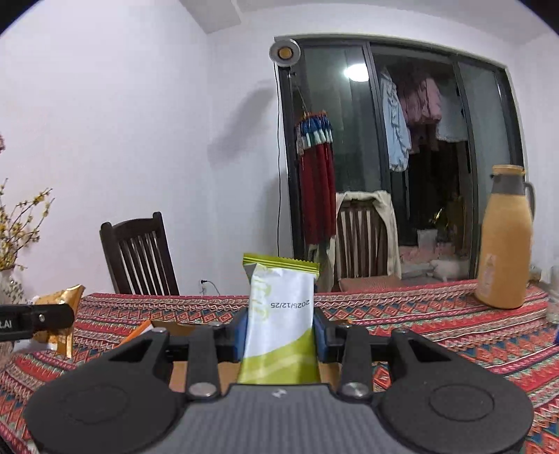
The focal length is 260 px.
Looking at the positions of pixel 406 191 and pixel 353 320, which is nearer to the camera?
pixel 353 320

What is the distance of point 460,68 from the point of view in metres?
1.476

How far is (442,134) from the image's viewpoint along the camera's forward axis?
7.457 feet

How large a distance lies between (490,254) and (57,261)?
1.160 metres

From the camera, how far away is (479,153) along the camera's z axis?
1644mm

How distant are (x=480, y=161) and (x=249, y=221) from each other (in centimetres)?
206.5

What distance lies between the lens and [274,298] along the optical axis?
0.400 feet

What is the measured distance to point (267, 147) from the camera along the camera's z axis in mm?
1803

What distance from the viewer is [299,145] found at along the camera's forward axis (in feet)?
4.670

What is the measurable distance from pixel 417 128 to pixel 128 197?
3.030 meters

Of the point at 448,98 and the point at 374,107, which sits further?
the point at 448,98

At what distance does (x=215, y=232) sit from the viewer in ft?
6.302

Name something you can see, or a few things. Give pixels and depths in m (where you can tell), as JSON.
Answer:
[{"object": "bottle", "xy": [505, 241]}, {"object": "green bar wrapper", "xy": [280, 321], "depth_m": 0.114}]

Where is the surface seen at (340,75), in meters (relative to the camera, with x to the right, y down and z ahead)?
(0.489, -1.451, 1.729)

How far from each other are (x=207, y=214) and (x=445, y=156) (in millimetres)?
3332

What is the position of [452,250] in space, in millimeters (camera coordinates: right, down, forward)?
(2445, -19, 3108)

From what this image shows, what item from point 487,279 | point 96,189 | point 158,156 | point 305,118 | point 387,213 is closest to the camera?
point 487,279

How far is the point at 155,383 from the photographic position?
54 millimetres
